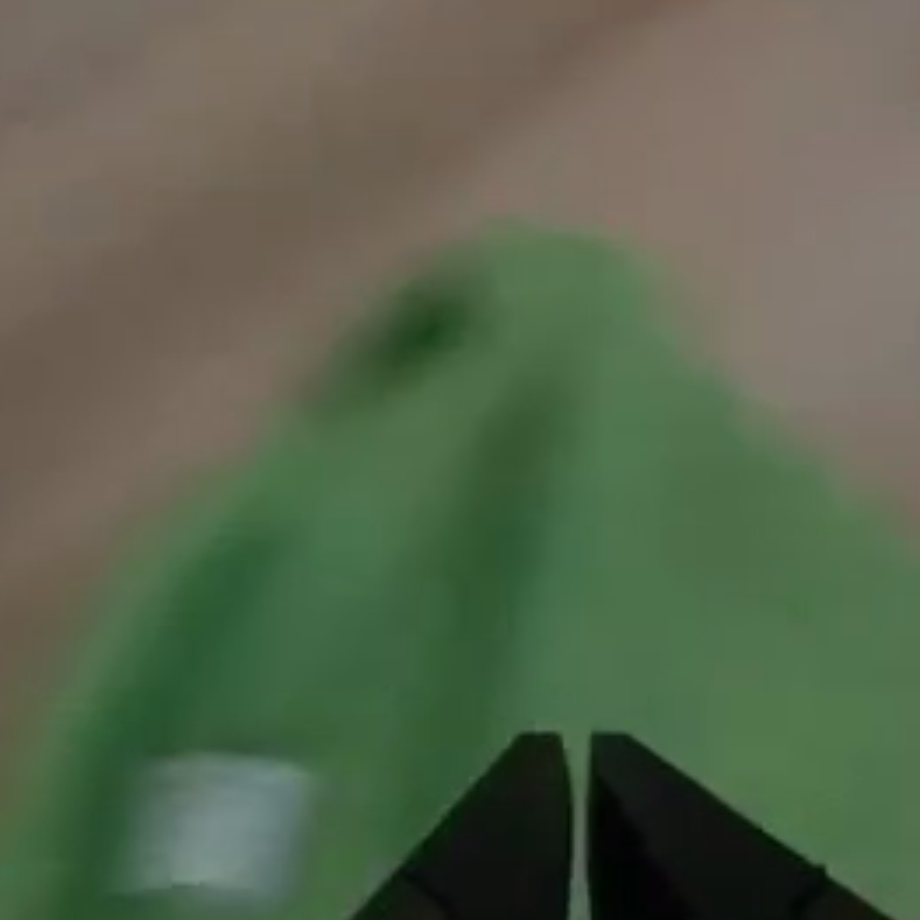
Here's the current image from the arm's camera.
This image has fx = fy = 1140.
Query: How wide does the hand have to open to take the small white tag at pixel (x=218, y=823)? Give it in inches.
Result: Around 1.2 inches.
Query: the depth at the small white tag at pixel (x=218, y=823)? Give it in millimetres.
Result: Around 191 millimetres.
